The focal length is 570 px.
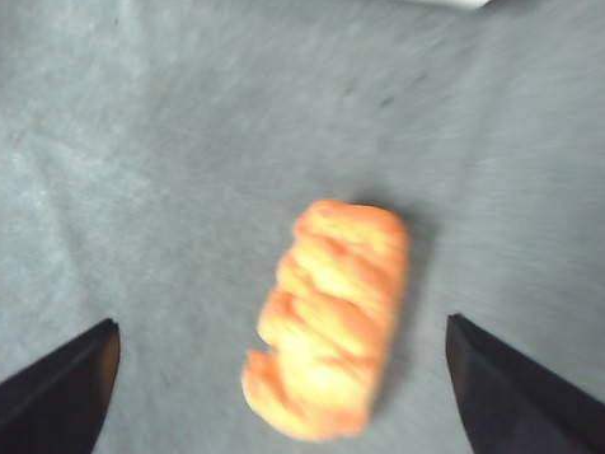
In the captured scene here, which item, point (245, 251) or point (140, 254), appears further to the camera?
point (140, 254)

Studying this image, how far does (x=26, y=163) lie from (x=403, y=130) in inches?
10.26

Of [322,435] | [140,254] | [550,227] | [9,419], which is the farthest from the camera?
[140,254]

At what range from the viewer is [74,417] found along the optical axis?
101 millimetres

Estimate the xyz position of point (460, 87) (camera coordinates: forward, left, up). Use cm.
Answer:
(30.5, -8.4, 7.5)

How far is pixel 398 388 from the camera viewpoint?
10.75 inches

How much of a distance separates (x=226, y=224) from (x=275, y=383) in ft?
0.34

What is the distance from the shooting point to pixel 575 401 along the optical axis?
0.290ft

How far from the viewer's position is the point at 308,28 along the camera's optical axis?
34.9cm

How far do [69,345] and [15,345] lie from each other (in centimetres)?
28.0

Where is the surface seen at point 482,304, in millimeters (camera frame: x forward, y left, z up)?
(271, -83, -36)

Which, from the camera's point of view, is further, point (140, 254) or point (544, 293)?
point (140, 254)

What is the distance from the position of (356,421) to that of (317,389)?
23 mm

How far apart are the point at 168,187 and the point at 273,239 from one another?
0.263 feet

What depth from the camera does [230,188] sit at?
33.3 cm

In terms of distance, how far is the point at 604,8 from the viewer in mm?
293

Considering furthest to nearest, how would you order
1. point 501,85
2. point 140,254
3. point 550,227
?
point 140,254 → point 501,85 → point 550,227

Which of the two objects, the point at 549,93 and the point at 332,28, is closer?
the point at 549,93

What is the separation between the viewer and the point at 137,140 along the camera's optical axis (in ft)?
1.20

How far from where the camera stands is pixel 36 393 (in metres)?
0.09

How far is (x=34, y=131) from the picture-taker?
0.40 meters

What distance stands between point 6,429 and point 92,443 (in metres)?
0.03

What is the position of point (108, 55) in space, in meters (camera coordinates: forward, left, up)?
(0.397, 0.137, 0.122)
